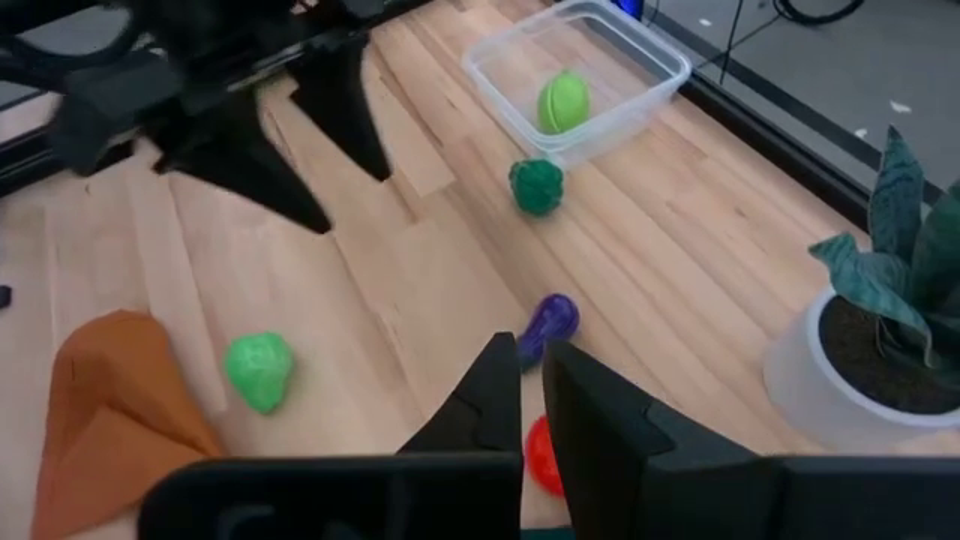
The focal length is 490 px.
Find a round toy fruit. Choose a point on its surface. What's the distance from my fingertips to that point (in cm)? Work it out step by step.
Where the fingertips would meet: pixel (523, 357), depth ~ 10.9 cm
Round toy fruit: pixel (564, 95), depth ~ 47.3 cm
Ahead = object depth - fingertip depth = 47.3 - 10.9 = 36.4 cm
Right of the fingertips ~ 7.5 cm
Down from the fingertips ~ -19.2 cm
Straight-line distance = sqrt(ahead**2 + right**2 + down**2) = sqrt(36.4**2 + 7.5**2 + (-19.2)**2) = 41.8 cm
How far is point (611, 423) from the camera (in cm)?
6.7
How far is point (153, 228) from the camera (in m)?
0.52
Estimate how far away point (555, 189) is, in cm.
43.4
